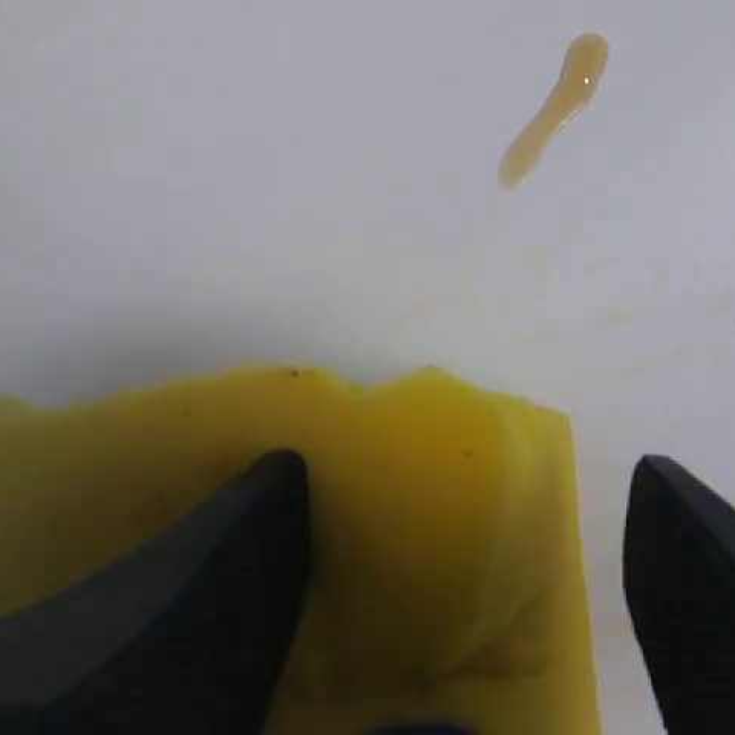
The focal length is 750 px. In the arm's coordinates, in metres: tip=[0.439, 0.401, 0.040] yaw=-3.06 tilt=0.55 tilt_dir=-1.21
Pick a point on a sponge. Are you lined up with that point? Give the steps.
Sponge: pixel (415, 444)
Spot straight below the gripper: (468, 549)
Error right in the picture ≈ -0.008 m
Error up in the picture ≈ 0.016 m
Picture right, in the arm's axes = (cos(yaw), sin(yaw)) = (cos(-3.06), sin(-3.06)) = (-0.997, -0.082)
Picture up, in the arm's axes = (-sin(yaw), cos(yaw)) = (0.082, -0.997)
Move = error right × picture right + error up × picture up = -0.008 × (-0.997, -0.082) + 0.016 × (0.082, -0.997) = (0.009, -0.015) m
Target = tip + move = (0.439, 0.401) + (0.009, -0.015) = (0.448, 0.386) m
Distance to move = √(0.009² + (-0.015)²) = 0.017 m
Lined up (within 0.02 m)? 0.017 < 0.02, so yes
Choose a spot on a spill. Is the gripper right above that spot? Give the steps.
Spill: pixel (553, 112)
Spot straight below the gripper: (468, 549)
Error right in the picture ≈ 0.012 m
Error up in the picture ≈ 0.100 m
Picture right, in the arm's axes = (cos(yaw), sin(yaw)) = (cos(-3.06), sin(-3.06)) = (-0.997, -0.082)
Picture up, in the arm's axes = (-sin(yaw), cos(yaw)) = (0.082, -0.997)
Move = error right × picture right + error up × picture up = 0.012 × (-0.997, -0.082) + 0.100 × (0.082, -0.997) = (-0.004, -0.101) m
Target = tip + move = (0.439, 0.401) + (-0.004, -0.101) = (0.435, 0.300) m
Distance to move = √((-0.004)² + (-0.101)²) = 0.101 m
Lined up (within 0.02 m)? 0.101 ≥ 0.02, so no
